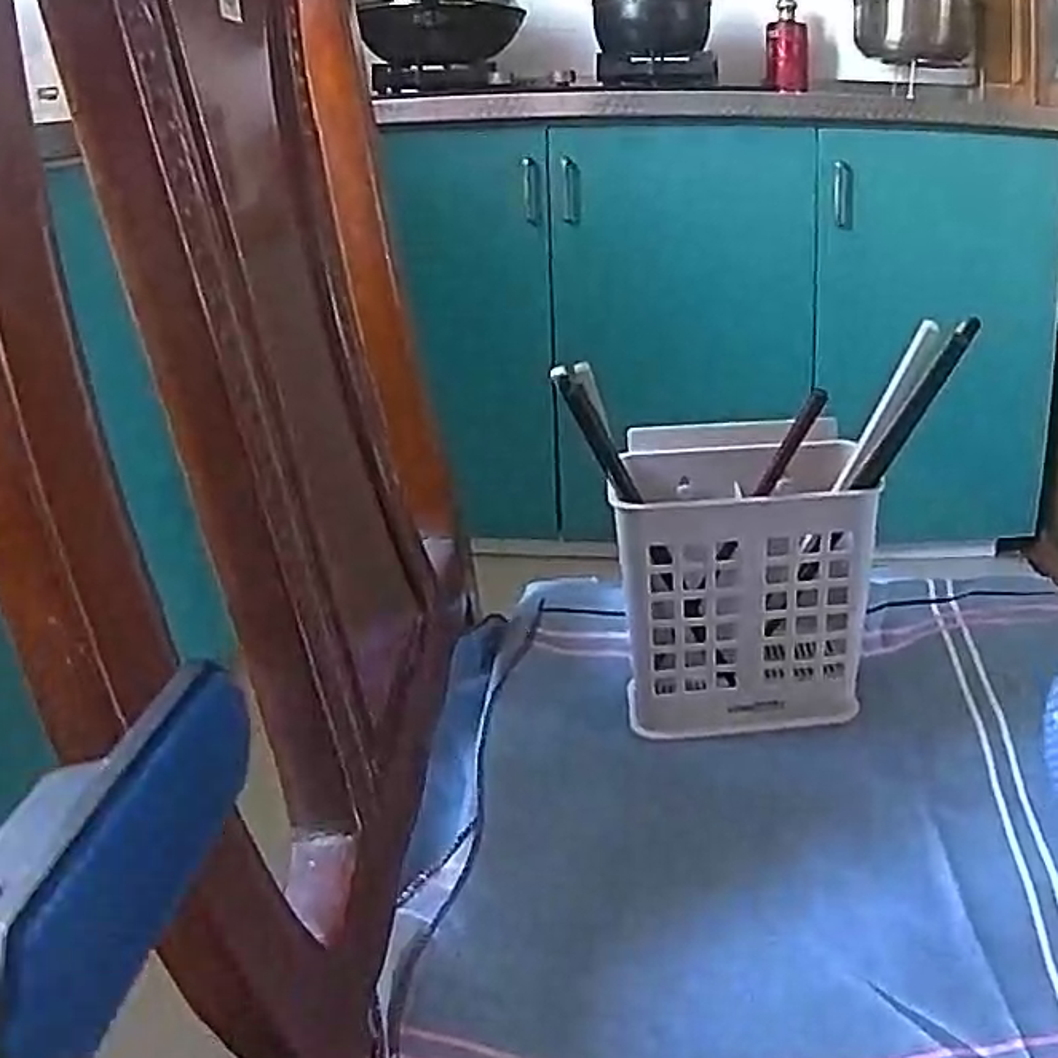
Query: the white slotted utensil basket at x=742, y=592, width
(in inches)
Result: 5.2 inches
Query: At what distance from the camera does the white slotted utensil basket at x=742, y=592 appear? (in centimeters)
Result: 51.4 centimeters
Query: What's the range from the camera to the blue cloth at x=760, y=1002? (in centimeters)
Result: 34.8 centimeters
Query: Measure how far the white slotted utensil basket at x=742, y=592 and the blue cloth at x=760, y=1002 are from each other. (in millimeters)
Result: 221 millimeters
